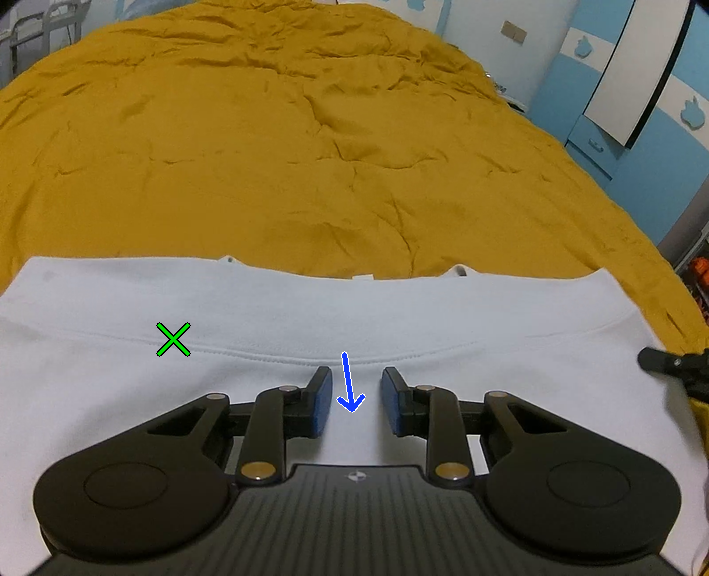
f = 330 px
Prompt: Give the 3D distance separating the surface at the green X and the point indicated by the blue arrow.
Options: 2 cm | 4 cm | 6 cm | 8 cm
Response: 8 cm

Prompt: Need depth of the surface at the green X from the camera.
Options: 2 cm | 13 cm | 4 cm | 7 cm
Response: 13 cm

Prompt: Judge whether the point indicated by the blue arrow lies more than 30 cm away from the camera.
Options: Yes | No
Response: No

